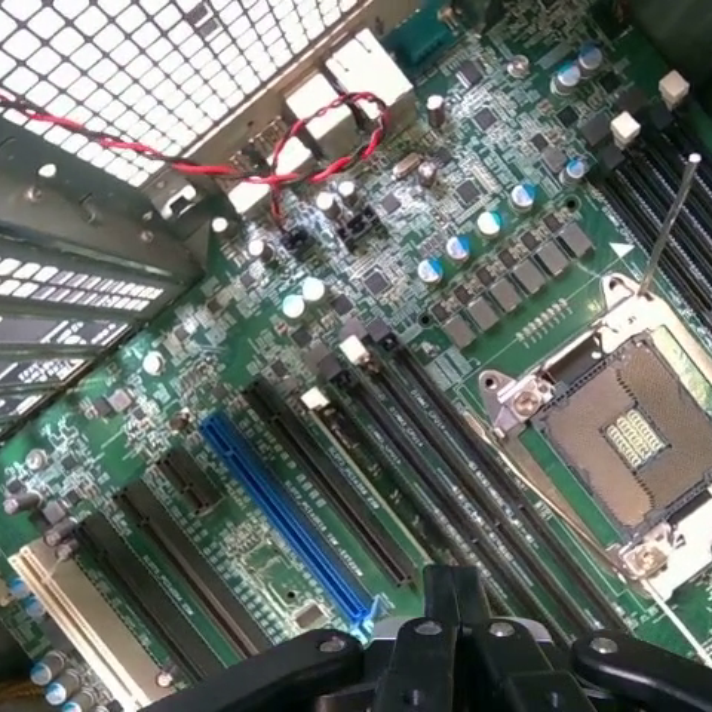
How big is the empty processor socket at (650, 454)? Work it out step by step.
Real size ≈ 5.9 cm
Edge pixels: (586, 375), (689, 502)
Size in the image = sqrt((689 - 586)^2 + (502 - 375)^2) = 164 px
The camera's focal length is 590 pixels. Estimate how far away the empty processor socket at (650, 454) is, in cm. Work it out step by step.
Depth = focal length * real size / size in the image = 590 * 5.9 / 164 = 21.2 cm
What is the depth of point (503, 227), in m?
0.212
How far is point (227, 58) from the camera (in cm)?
15.5
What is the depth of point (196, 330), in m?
0.219
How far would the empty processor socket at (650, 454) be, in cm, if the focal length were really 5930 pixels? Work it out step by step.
Depth = focal length * real size / size in the image = 5930 * 5.9 / 164 = 213.3 cm
